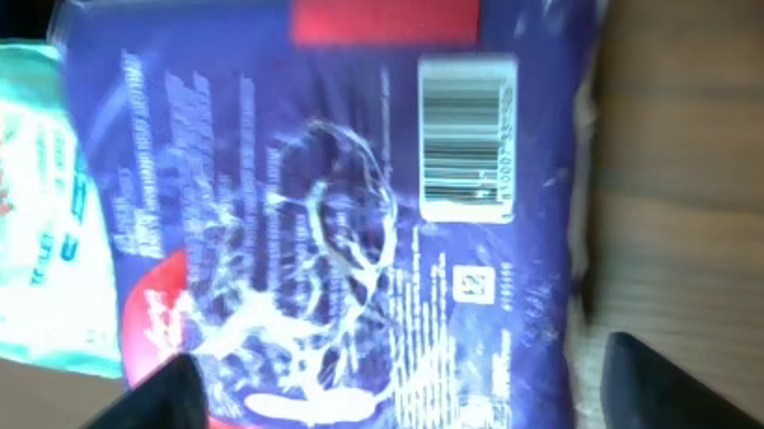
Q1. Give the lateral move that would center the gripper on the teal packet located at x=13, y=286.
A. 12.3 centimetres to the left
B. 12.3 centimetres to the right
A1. A.

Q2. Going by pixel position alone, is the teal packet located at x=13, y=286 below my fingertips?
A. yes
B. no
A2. B.

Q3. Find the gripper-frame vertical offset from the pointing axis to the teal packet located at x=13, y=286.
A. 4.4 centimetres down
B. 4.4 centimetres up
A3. A.

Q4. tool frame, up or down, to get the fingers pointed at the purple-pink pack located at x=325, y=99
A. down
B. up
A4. B.

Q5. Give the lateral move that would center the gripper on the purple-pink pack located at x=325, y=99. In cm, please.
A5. 1.3 centimetres to the left

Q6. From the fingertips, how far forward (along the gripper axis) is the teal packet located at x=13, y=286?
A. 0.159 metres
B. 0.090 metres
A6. B.

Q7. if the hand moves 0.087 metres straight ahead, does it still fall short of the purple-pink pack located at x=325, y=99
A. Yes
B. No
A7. B.

